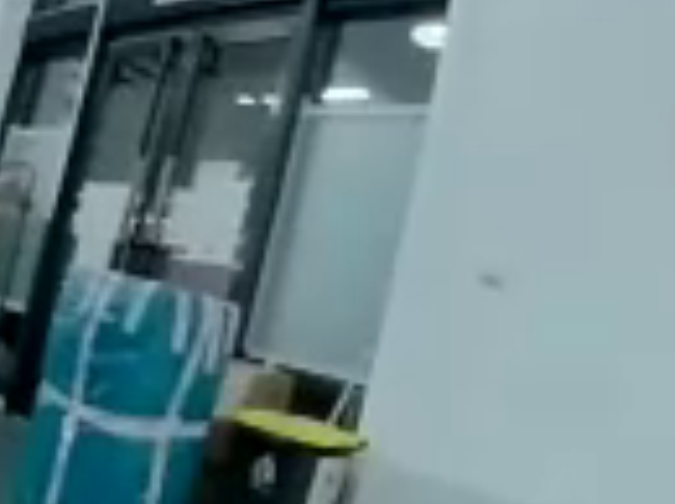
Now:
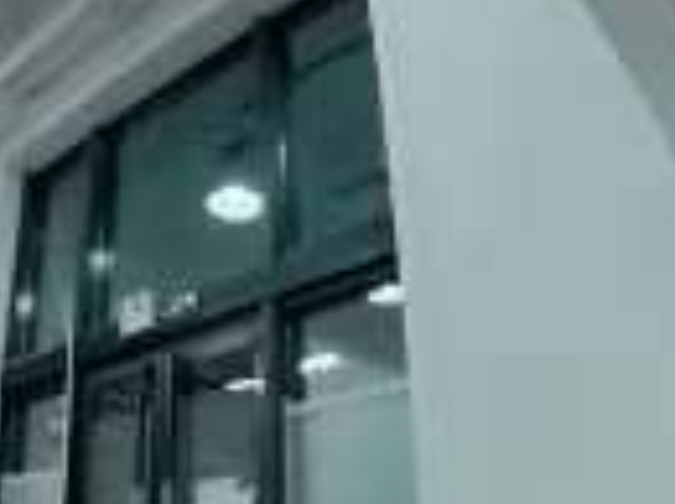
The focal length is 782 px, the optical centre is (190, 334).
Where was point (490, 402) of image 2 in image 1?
[506, 143]
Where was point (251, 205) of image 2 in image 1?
out of view
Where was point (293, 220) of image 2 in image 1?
out of view
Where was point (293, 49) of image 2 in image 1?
out of view
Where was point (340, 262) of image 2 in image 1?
out of view
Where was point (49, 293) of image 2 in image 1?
out of view
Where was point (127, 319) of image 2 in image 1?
out of view
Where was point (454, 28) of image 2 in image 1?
out of view
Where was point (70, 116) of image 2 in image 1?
out of view
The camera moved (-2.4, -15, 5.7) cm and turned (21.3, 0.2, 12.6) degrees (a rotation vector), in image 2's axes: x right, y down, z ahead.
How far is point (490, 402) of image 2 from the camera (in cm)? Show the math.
Same point in image 1: (506, 143)
Lens distortion: too large to triangulate
Depth ≈ 274.1 cm
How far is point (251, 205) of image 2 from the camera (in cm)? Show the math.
Same point in image 1: out of view, so can't triangulate
Depth ≈ 454.5 cm
